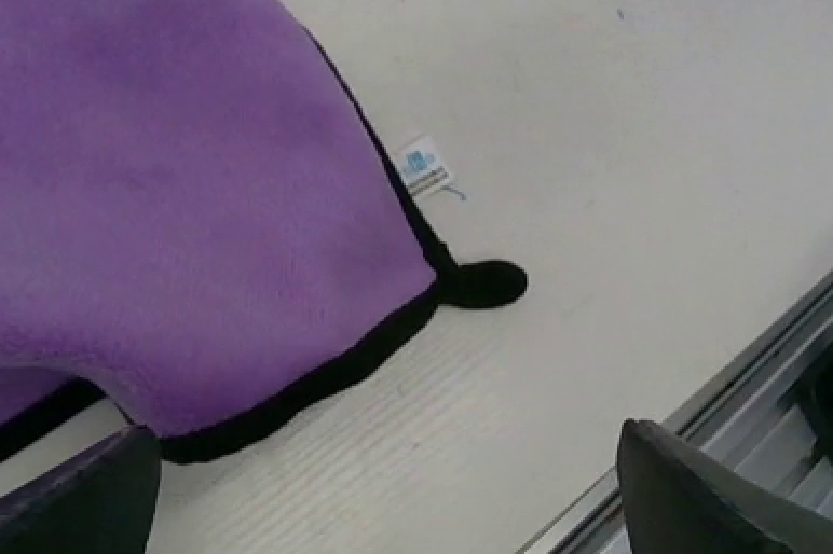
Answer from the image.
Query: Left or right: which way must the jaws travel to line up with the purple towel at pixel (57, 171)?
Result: left
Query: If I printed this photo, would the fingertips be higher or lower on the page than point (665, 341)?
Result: Lower
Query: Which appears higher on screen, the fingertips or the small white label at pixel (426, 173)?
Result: The small white label at pixel (426, 173)
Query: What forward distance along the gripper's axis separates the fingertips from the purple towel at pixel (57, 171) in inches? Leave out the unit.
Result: 4.4
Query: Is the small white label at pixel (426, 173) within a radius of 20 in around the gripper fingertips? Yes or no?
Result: Yes
